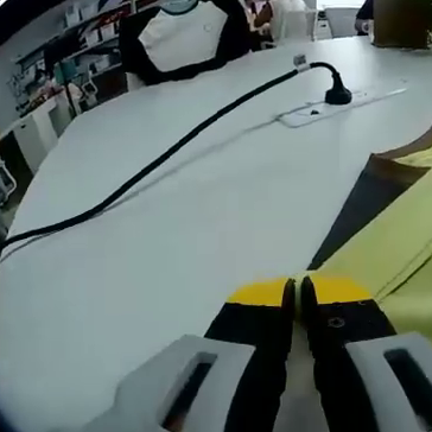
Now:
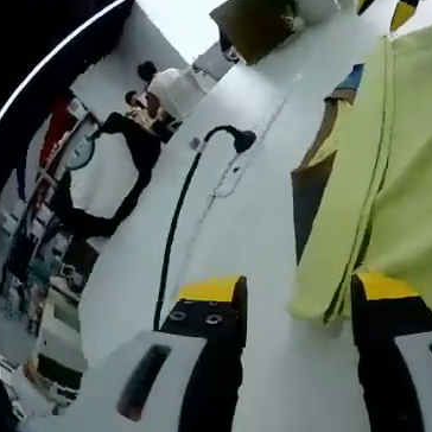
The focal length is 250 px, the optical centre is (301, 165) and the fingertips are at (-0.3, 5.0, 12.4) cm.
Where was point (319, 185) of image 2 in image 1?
[396, 187]
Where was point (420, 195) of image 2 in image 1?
out of view
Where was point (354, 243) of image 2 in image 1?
[404, 268]
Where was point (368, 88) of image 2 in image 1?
out of view
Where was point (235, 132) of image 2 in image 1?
[338, 82]
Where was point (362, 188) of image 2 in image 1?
out of view
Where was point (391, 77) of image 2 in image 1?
out of view
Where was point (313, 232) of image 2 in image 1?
[372, 226]
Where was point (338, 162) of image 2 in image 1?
[425, 180]
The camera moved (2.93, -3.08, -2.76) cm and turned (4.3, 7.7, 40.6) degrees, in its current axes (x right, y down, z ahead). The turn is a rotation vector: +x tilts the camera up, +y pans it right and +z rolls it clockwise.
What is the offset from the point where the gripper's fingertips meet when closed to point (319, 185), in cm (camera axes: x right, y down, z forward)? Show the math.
Match in image 1: (396, 187)
Lens distortion: too large to triangulate
Estimated depth ≈ 21.5 cm
Right of the camera = (x − centre x) × depth ÷ focal length = (319 − 301) × 21.5 ÷ 250 = 1.5 cm
Down from the camera = (y − centre y) × depth ÷ focal length = (185 − 165) × 21.5 ÷ 250 = 1.7 cm
From the fingertips = (right, down, depth) − fingertips = (1.5, 1.7, 21.5) − (-0.3, 5.0, 12.4) = (1.8, -3.3, 9.1) cm
Between the fingers? no
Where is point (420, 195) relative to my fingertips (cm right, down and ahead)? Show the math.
Match in image 1: out of view, so can't triangulate
Estimated depth ≈ 14.8 cm
Right of the camera ≈ 7.7 cm
Down from the camera ≈ 1.9 cm
From the fingertips = (right, down, depth) − fingertips = (7.7, 1.9, 14.8) − (-0.3, 5.0, 12.4) = (8.0, -3.1, 2.4) cm
Between the fingers? no
